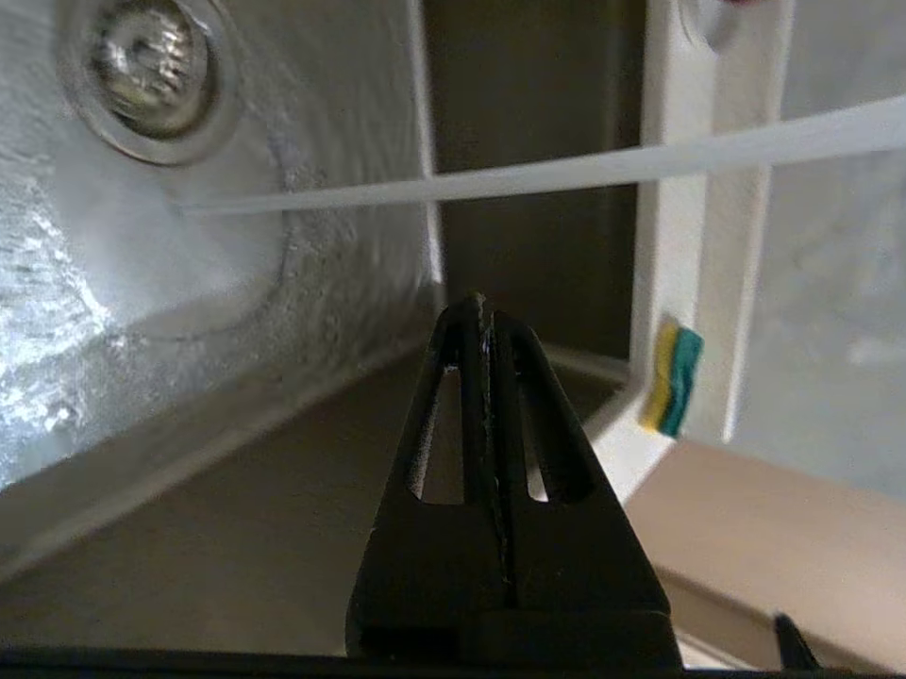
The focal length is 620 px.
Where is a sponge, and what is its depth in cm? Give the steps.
Pixel: (672, 380)
Endpoints: (658, 432), (684, 325)
Apparent size = √((684 - 658)² + (432 - 325)²) = 110 px
Physical size ≈ 9.5 cm
Distance = focal length · physical size / apparent size = 620 · 9.5 / 110 = 53.5 cm
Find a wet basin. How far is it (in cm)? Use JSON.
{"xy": [98, 246], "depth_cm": 41.4}
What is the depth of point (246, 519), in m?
0.41
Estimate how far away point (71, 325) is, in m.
0.41
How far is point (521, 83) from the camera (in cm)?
50.9
